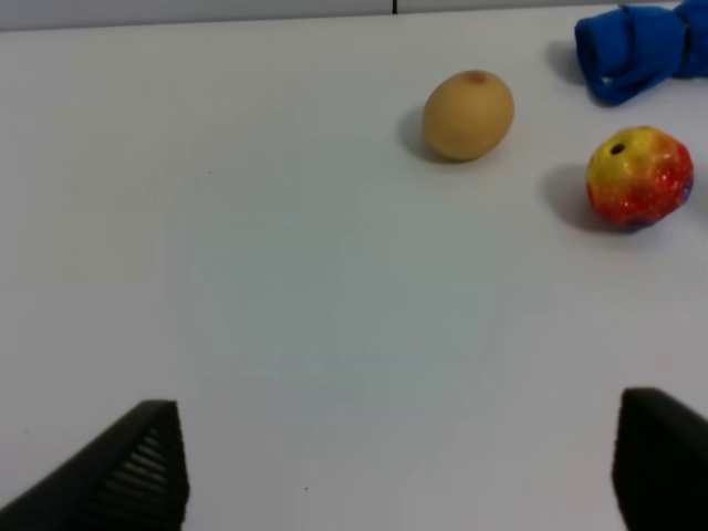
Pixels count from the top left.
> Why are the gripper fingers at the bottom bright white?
The gripper fingers are not white; they are black.
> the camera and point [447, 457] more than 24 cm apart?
yes
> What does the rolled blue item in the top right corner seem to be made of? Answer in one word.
Fabric
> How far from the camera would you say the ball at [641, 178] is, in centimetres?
It's 43.7 cm away.
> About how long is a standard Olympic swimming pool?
An Olympic swimming pool is 50 metres long.
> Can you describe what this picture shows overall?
A pale, mostly empty surface is seen from above, with a few small objects near the upper right. There is a tan rounded object, a shiny red and yellow ball with small pits, and a rolled or bundled blue item at the edge. Two dark gripper fingers reach in from the lower corners.
